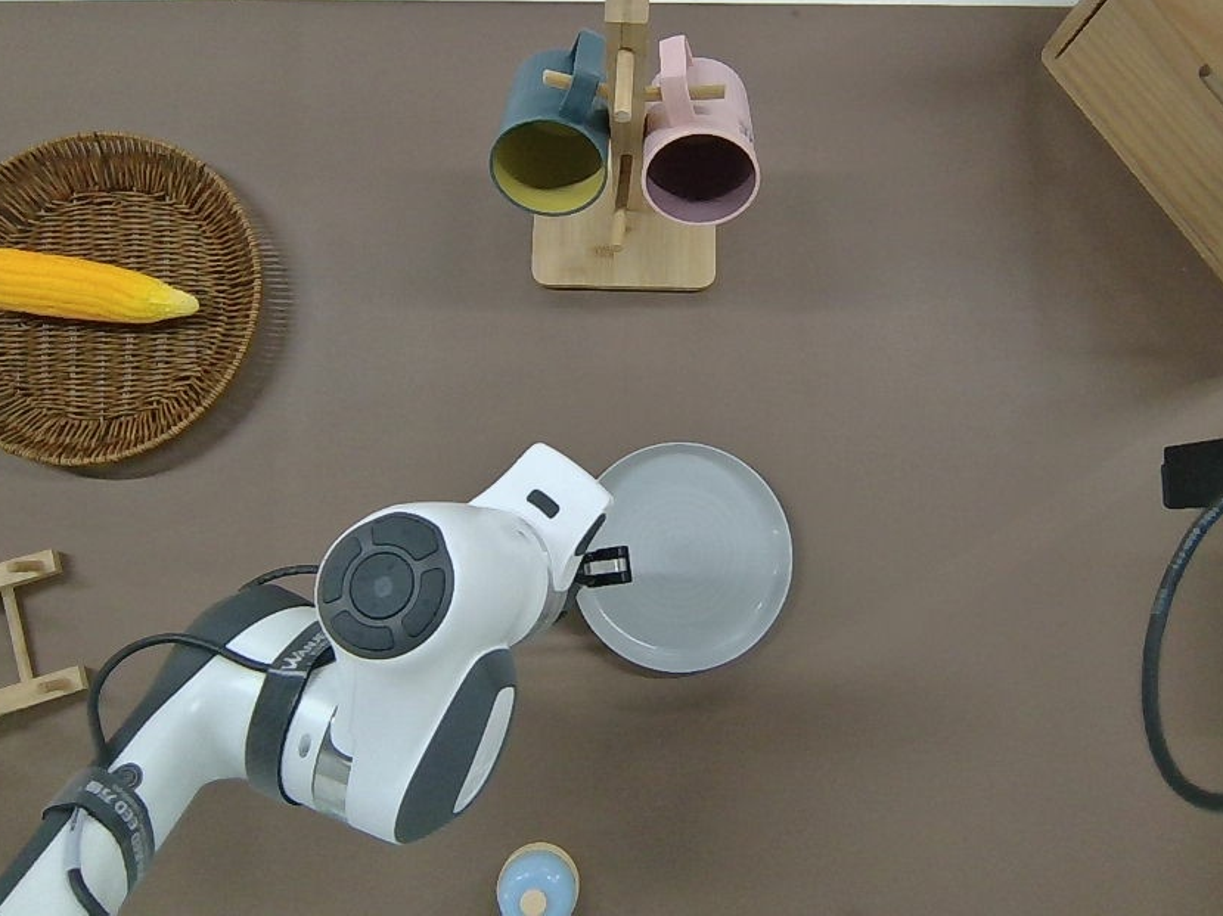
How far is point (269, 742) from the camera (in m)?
0.52
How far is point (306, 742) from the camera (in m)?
0.52
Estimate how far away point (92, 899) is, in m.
0.44
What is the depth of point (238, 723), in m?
0.52
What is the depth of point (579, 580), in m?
0.70
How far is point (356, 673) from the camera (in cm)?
49.0
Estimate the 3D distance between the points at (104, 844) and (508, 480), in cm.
27.9
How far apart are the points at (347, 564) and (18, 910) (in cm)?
18.6
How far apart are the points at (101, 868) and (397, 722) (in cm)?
13.7
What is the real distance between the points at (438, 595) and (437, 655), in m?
0.03
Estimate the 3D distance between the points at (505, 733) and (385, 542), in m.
0.14
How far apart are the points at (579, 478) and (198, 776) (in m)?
0.26
